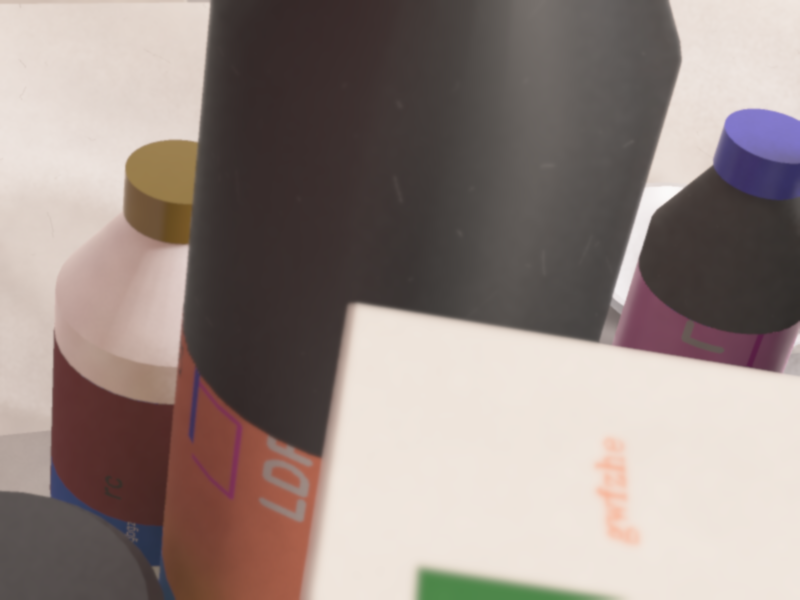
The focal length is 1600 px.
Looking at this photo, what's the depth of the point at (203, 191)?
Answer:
0.303 metres
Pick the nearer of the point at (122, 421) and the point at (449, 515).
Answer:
the point at (449, 515)
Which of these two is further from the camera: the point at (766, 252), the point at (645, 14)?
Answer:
the point at (766, 252)
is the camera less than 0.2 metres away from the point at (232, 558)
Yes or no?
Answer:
no
